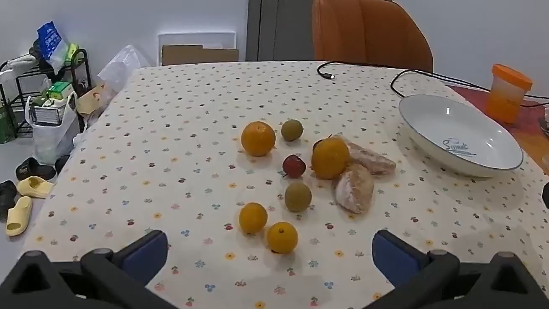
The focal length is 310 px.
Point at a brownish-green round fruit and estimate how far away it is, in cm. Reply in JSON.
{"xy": [296, 196], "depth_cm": 27.7}
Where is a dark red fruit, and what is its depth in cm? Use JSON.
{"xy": [294, 167], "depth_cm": 31.8}
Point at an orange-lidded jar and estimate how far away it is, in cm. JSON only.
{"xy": [510, 84], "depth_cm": 49.0}
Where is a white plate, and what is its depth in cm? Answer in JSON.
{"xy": [455, 133], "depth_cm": 43.3}
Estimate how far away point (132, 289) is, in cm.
7.0
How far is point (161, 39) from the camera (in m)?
1.632
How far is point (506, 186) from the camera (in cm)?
33.9
